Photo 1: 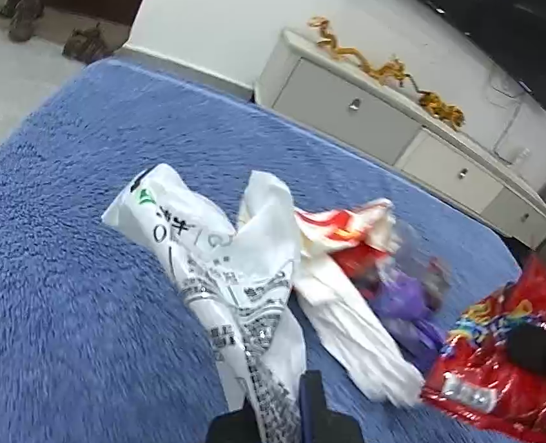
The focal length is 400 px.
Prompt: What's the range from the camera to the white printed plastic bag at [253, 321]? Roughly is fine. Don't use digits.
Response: Nine centimetres.

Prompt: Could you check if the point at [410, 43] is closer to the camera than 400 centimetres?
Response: Yes.

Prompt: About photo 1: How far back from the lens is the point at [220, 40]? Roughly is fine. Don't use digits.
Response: One hundred fifty-eight centimetres.

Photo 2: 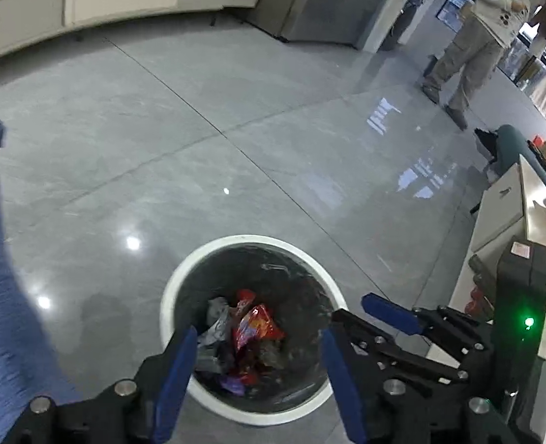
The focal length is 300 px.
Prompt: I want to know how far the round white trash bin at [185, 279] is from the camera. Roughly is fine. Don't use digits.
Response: Thirty-five centimetres.

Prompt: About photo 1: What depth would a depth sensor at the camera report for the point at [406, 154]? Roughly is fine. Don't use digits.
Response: One hundred sixty-three centimetres.

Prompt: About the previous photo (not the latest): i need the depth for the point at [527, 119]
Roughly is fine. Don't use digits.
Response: One hundred eighty-three centimetres.

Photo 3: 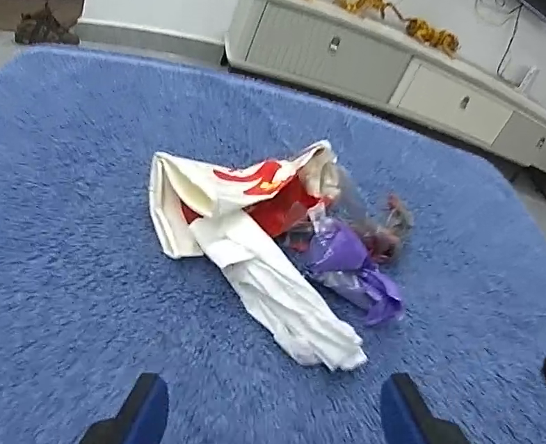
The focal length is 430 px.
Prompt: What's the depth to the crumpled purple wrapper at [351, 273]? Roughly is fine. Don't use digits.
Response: Twenty-four centimetres.

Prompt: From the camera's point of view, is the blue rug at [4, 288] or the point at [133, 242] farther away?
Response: The point at [133, 242].

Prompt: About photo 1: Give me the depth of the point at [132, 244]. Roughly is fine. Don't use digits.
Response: Twenty centimetres.

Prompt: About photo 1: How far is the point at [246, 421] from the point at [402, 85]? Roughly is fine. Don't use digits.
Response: One hundred seventy-nine centimetres.

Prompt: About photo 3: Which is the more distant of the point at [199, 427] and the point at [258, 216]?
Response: The point at [258, 216].

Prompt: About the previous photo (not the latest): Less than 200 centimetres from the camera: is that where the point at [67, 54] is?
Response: Yes.

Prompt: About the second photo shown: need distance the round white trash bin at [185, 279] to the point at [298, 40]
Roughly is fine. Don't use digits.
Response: One hundred eighty-seven centimetres.

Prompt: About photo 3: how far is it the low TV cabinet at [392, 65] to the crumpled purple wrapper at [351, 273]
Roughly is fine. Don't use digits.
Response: One hundred forty-seven centimetres.

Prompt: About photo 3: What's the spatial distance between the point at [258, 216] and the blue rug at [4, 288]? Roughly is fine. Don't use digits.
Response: Fifteen centimetres.

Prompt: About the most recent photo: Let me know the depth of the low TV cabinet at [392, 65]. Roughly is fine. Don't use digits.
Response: One hundred fifty centimetres.

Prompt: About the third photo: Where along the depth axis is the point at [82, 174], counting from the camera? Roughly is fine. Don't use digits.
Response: Twenty-six centimetres.

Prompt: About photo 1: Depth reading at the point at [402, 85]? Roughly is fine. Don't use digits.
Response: One hundred sixty-four centimetres.

